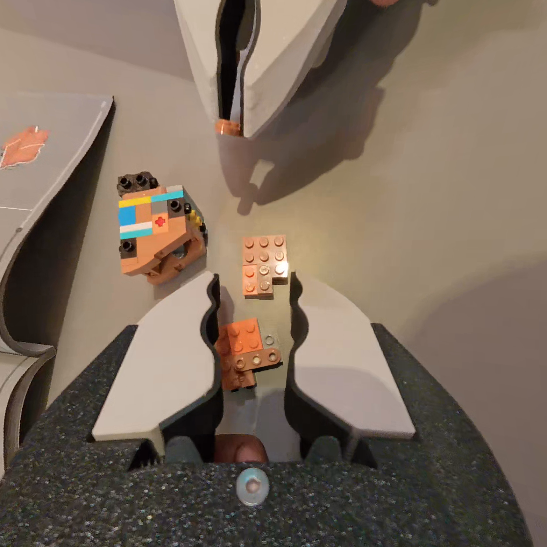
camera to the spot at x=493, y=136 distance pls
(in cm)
Maybe 16.8 centimeters.
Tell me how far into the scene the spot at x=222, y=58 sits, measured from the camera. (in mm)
111 millimeters from the camera.
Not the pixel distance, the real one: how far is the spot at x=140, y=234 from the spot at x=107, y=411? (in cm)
Roughly 8.8 centimeters in a straight line.
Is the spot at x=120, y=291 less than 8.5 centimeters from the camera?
Nope
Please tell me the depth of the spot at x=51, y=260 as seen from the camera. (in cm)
The spot at x=51, y=260 sits about 16.5 centimeters away.
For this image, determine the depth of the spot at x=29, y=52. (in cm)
20.0 centimeters or so.
